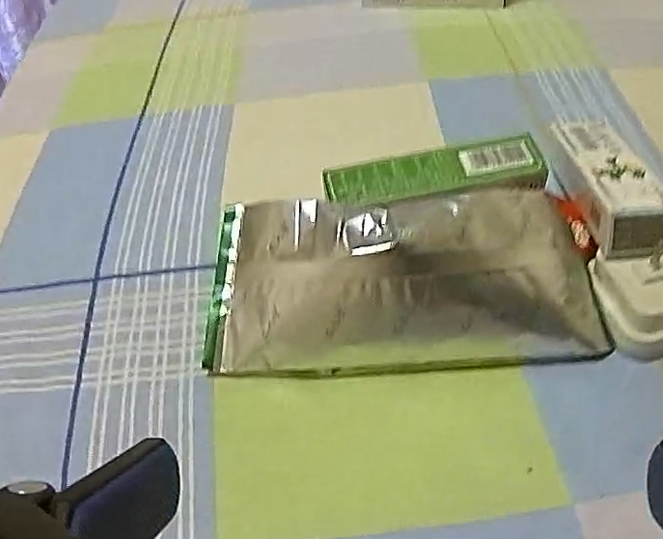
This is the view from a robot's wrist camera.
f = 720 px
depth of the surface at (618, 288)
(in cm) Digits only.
32.6
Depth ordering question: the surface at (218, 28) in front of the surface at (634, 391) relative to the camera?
No.
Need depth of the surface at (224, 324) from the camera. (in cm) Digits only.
34.1
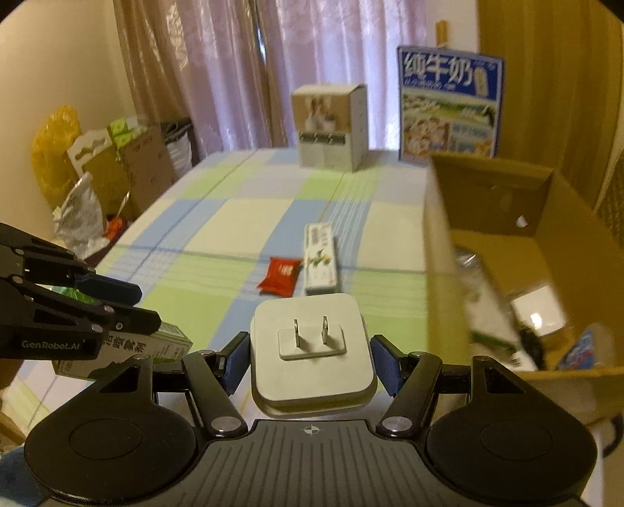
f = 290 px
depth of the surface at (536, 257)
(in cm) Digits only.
35.0
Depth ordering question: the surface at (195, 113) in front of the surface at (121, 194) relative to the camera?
No.
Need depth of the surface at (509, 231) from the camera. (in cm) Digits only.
38.9
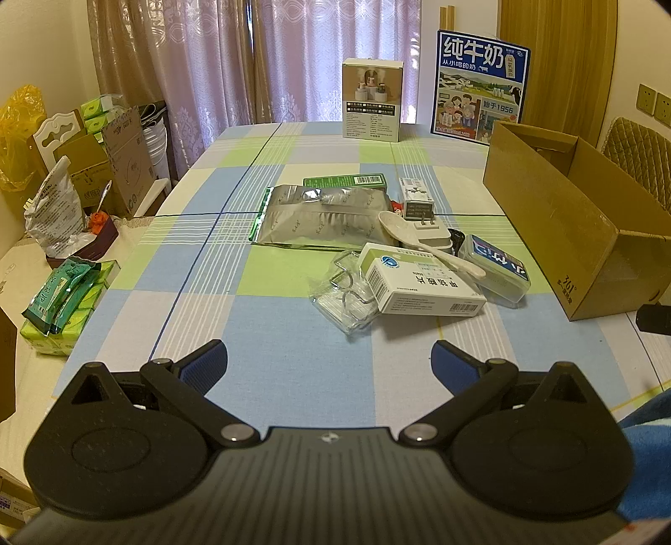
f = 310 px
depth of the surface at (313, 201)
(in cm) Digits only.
37.6
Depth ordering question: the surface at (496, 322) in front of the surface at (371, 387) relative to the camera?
No.
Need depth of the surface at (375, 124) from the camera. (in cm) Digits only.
64.4
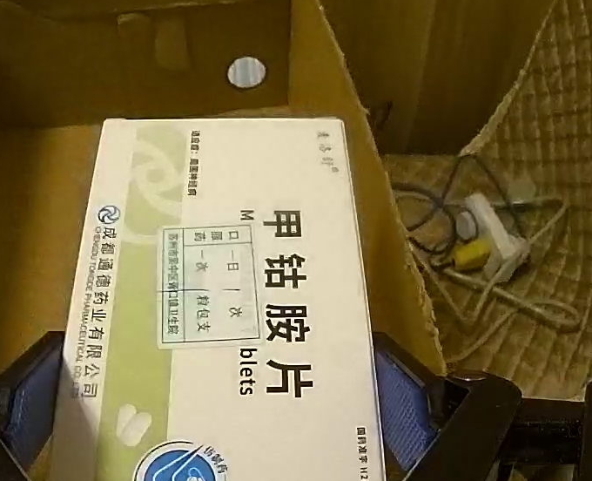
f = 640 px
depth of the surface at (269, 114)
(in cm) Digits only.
43.6
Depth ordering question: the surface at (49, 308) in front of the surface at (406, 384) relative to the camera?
No.
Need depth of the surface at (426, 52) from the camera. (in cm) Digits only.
87.1
